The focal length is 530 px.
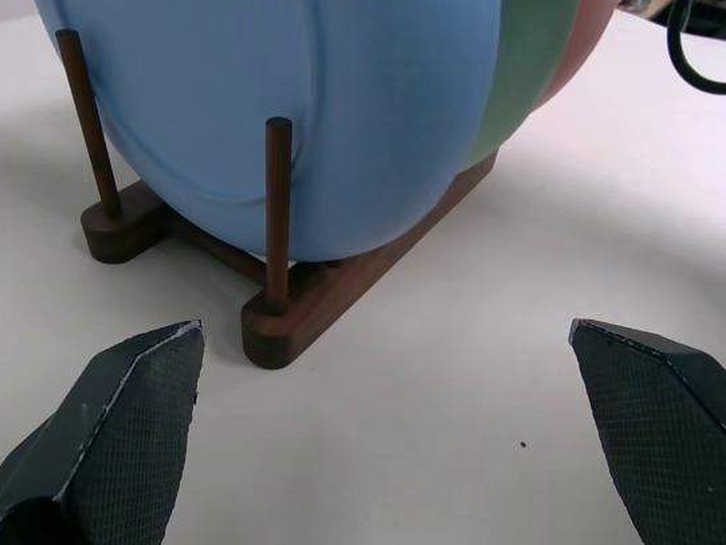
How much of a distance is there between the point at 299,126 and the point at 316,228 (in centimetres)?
3.9

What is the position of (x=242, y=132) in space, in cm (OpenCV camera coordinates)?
(-3.9, -4.5, 17.1)

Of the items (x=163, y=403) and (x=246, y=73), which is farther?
(x=246, y=73)

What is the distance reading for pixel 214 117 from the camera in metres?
0.176

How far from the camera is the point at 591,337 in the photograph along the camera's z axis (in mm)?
99

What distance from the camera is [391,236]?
7.53 inches

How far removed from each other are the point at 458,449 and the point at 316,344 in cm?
7.0

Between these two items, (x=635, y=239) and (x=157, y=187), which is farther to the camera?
(x=635, y=239)

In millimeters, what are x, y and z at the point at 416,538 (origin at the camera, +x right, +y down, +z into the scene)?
(17, 83, 164)

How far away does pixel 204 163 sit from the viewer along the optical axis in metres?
0.192

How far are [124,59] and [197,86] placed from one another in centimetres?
3.9

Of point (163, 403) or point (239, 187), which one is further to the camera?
point (239, 187)

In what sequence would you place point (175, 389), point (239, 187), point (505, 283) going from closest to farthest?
point (175, 389) < point (239, 187) < point (505, 283)

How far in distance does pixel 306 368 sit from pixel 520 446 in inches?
3.35

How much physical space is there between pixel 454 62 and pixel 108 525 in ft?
0.420

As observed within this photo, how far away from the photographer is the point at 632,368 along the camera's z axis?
3.31 inches

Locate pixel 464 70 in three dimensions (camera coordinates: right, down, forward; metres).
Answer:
(0.027, -0.053, 0.143)

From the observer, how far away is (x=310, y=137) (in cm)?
15.5

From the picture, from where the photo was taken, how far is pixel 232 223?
20.5 centimetres

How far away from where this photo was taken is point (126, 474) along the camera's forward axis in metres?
0.066

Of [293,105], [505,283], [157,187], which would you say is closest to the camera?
[293,105]

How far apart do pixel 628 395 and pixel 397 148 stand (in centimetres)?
9.1

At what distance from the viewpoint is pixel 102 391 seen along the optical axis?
2.59 inches
